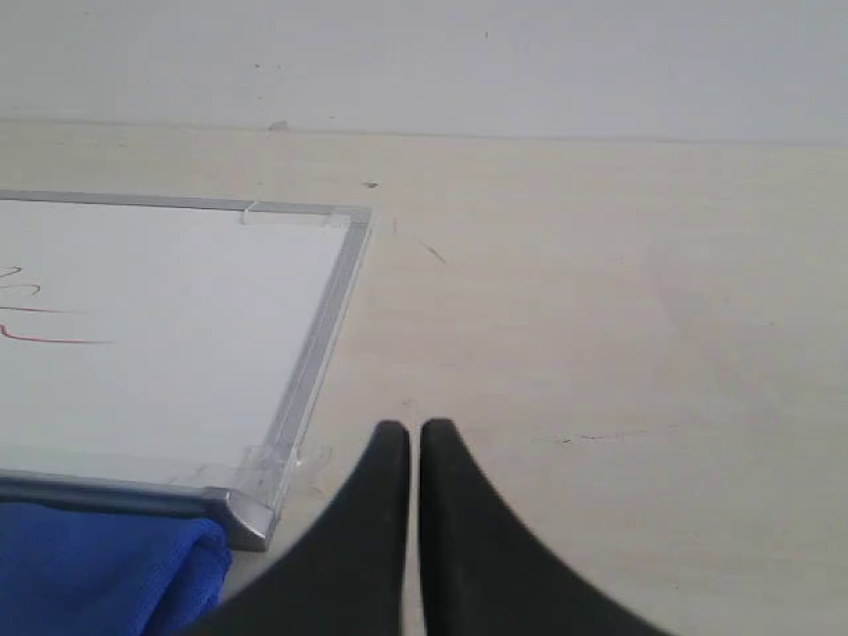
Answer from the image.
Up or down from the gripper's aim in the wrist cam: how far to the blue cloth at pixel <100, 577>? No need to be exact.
Down 115 millimeters.
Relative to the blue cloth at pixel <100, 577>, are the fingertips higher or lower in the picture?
Higher.
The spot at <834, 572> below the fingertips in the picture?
Yes.
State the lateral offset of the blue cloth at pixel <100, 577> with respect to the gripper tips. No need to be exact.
Left 119 millimeters.
